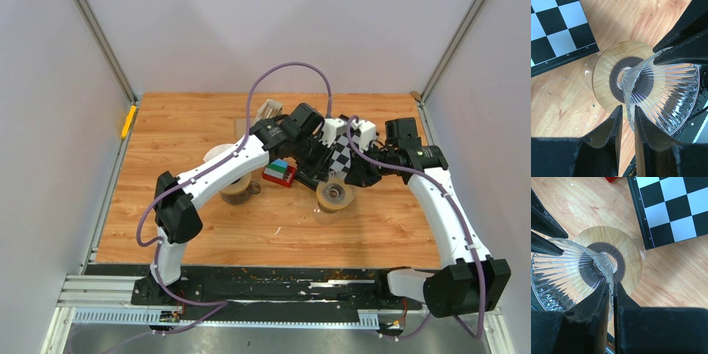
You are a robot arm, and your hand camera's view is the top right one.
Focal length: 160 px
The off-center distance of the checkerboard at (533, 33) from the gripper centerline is 14.9 cm to the left.
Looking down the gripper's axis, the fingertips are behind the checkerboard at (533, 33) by 14.2 cm.
